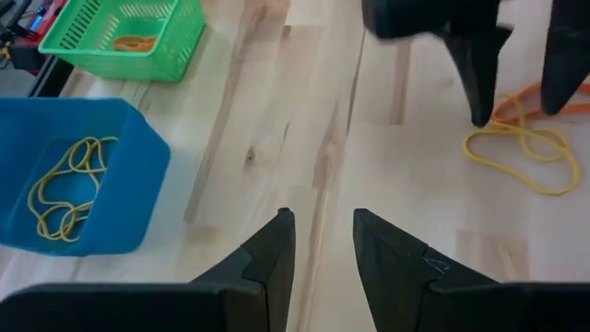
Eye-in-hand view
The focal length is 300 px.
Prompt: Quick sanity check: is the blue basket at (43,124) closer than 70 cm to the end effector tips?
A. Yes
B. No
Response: A. Yes

